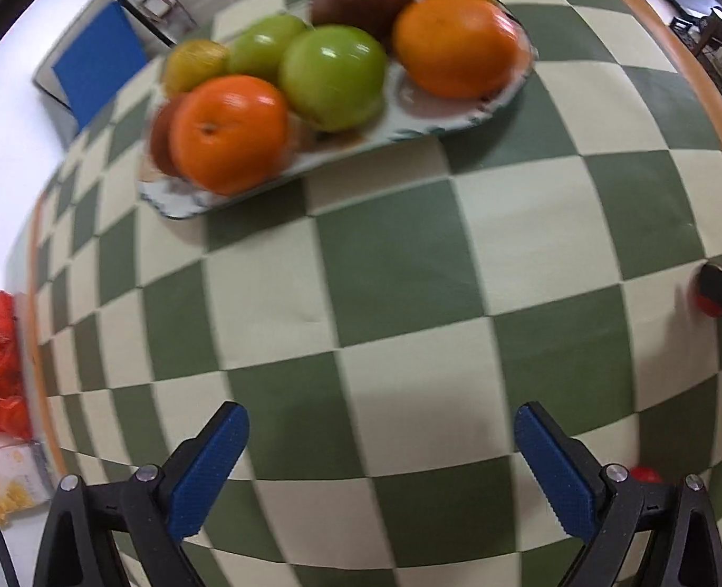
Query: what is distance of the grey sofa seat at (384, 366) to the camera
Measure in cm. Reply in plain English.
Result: I don't see the grey sofa seat anywhere in the frame.
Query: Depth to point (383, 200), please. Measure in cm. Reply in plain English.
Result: That's 17.5 cm.
